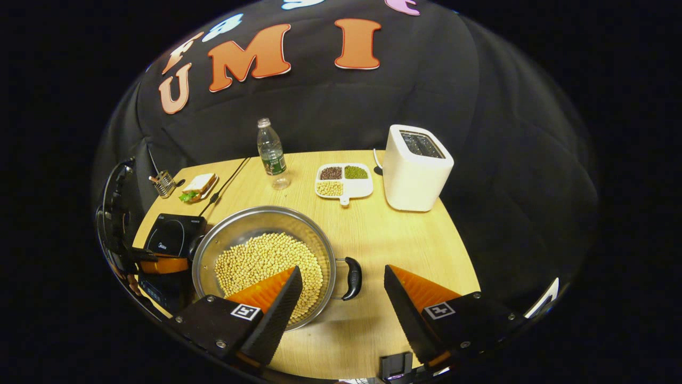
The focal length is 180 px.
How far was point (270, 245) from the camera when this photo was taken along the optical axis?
1.071 ft

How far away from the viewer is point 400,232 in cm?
34.7

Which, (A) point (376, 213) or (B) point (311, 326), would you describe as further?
(A) point (376, 213)

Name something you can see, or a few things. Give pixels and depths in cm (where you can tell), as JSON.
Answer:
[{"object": "pot", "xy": [256, 222], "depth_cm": 32.8}, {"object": "cooktop", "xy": [170, 234]}]

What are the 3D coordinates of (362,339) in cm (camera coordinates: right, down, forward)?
(3.8, 22.9, 19.5)

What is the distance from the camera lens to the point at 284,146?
678 millimetres

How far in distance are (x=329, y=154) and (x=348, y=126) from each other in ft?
0.498

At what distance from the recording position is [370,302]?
0.246 metres

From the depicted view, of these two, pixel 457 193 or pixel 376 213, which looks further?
pixel 457 193

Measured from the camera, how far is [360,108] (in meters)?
0.547

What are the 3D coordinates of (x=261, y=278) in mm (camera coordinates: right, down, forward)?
(-138, 144, 276)

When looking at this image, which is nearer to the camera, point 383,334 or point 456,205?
point 383,334

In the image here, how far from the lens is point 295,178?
0.516 m

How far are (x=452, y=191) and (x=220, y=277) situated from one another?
96.0cm

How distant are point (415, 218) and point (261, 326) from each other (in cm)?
37.9

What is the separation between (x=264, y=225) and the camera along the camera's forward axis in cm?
33.5

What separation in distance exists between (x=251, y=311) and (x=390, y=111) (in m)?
0.713

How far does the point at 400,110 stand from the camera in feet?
1.762
